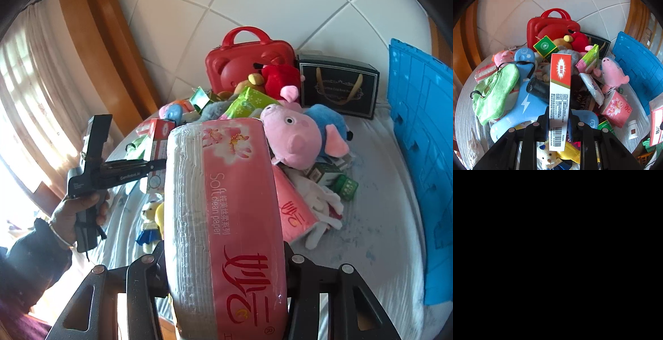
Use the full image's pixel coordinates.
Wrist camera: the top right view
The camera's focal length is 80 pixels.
check: width of the tall red-and-white medicine box at pixel (559,91) < 0.01 meters?
Answer: No
Which is farther out, the blue plush pillow at pixel (526,102) or the tall red-and-white medicine box at pixel (559,91)? Tell me briefly.
Answer: The blue plush pillow is deeper.
the pink pig plush at pixel (613,74) or the red bear case at pixel (552,27) nearer to camera
Tell me briefly.
Answer: That would be the pink pig plush.
